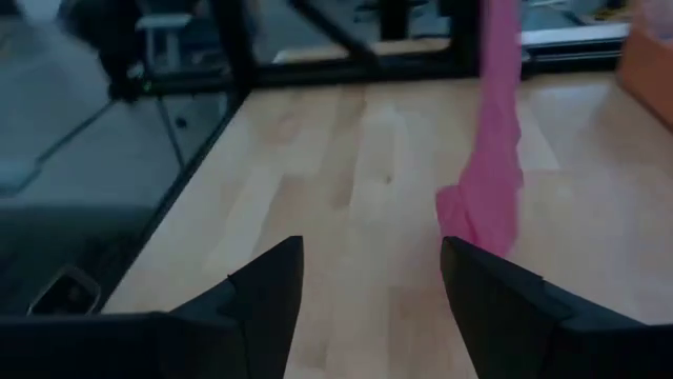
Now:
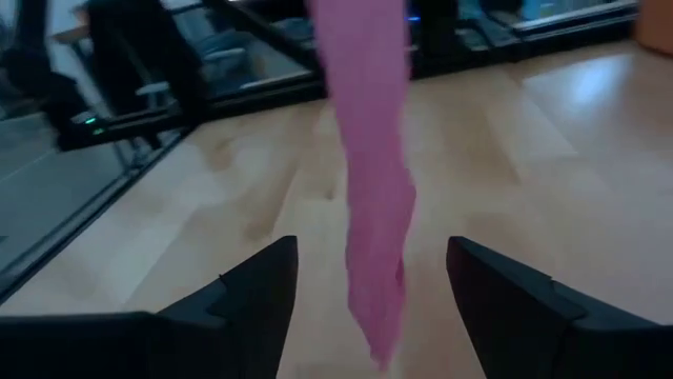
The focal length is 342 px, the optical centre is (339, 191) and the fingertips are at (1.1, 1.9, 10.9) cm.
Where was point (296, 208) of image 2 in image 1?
[364, 187]
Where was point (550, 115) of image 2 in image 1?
[544, 133]
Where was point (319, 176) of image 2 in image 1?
[376, 161]
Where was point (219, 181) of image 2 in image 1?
[294, 154]
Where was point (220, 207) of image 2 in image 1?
[302, 179]
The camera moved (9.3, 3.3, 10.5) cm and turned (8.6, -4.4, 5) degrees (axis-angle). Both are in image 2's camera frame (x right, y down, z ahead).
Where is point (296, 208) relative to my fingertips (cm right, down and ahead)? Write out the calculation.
In image 1: (364, 187)
Lens distortion: small
Without the rotation = (364, 187) rotated by (-8.6, 4.4, -5) degrees = (393, 235)
Shift in x = 393 - 296 = 97 px
Pixels from centre = 393 - 339 = 54 px
Depth = (focal length * move right - pixels from centre * move ahead) / shift = (342 * 9.3 - 54 * 10.5) / 97 = (3180.6 - 567) / 97 = 2613.6 / 97 = 26.9 cm
Right of the camera = (x - centre x) * depth / focal length = (296 - 339) * 26.9 / 342 = -3.4 cm
Down from the camera = (y - centre y) * depth / focal length = (208 - 191) * 26.9 / 342 = 1.3 cm
Offset = (right, down, depth) - fingertips = (-3.4, 1.3, 26.9) - (1.1, 1.9, 10.9) = (-4.5, -0.6, 16.0) cm
Between the fingers? no
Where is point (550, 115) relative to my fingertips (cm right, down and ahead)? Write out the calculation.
In image 1: (544, 133)
Lens distortion: small
Without the rotation = (544, 133) rotated by (-8.6, 4.4, -5) degrees = (573, 164)
Shift in y = 164 - 115 = 49 px
Pixels from centre = 164 - 191 = -27 px
Depth = (focal length * move down - pixels from centre * move ahead) / shift = (342 * 3.3 - (-27) * 10.5) / 49 = (1128.6 - (-283.5)) / 49 = 1412.1 / 49 = 28.8 cm
Right of the camera ≈ 18.0 cm
Down from the camera ≈ -6.5 cm
Offset = (right, down, depth) - fingertips = (18.0, -6.5, 28.8) - (1.1, 1.9, 10.9) = (16.9, -8.4, 17.9) cm
Between the fingers? no
